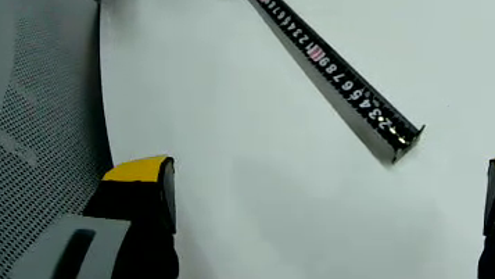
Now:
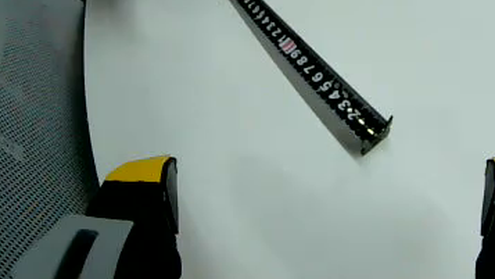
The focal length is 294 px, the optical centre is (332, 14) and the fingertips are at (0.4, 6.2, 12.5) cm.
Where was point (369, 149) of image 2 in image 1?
[400, 157]
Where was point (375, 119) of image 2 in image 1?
[406, 128]
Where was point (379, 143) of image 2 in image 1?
[409, 151]
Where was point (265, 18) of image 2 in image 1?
[291, 24]
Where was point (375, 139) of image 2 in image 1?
[406, 148]
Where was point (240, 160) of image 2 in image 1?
[250, 163]
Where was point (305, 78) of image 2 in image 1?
[335, 86]
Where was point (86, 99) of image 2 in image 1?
[104, 103]
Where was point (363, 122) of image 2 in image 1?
[395, 131]
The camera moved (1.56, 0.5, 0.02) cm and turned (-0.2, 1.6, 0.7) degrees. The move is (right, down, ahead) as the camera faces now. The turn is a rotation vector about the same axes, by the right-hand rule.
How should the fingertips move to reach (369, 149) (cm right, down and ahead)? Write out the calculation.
Same point in image 1: (400, 157)
Lens distortion: too large to triangulate
Depth by eye ≈ 16.8 cm
Right of the camera ≈ 2.3 cm
Down from the camera ≈ 8.3 cm
From the fingertips = (right, down, depth) − fingertips = (2.3, 8.3, 16.8) − (0.4, 6.2, 12.5) = (1.9, 2.1, 4.3) cm
Would closing now pinch that exact spot? no
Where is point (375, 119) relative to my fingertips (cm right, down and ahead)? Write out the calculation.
Same point in image 1: (406, 128)
Lens distortion: too large to triangulate
Depth by eye ≈ 17.3 cm
Right of the camera ≈ 2.6 cm
Down from the camera ≈ 6.5 cm
From the fingertips = (right, down, depth) − fingertips = (2.6, 6.5, 17.3) − (0.4, 6.2, 12.5) = (2.2, 0.3, 4.8) cm
Would closing now pinch that exact spot? no
